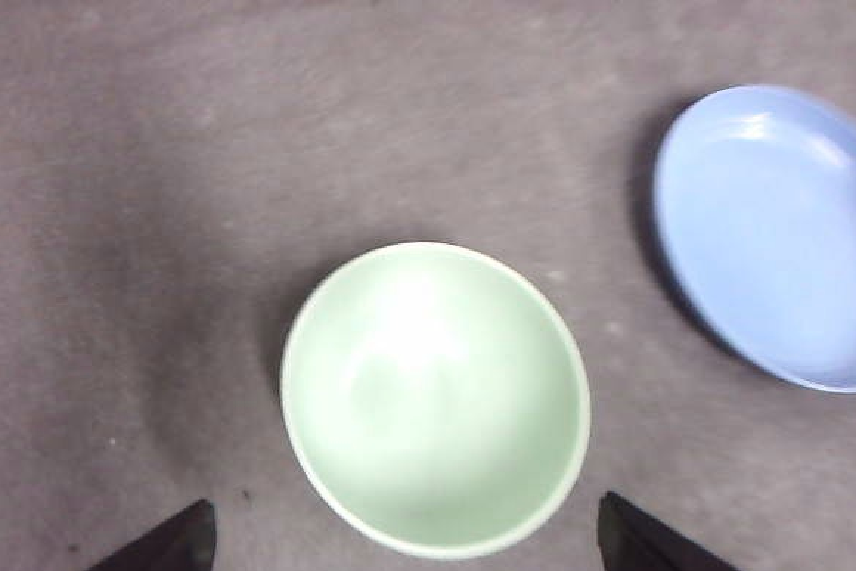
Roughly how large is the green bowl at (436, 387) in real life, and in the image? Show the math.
Real size ≈ 13.8 cm
Opposite edges: (385, 248), (487, 552)
Size in the image = √((487 - 385)² + (552 - 248)²) = 321 px
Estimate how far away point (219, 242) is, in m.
0.340
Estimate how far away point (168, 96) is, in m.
0.355
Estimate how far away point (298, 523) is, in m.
0.312
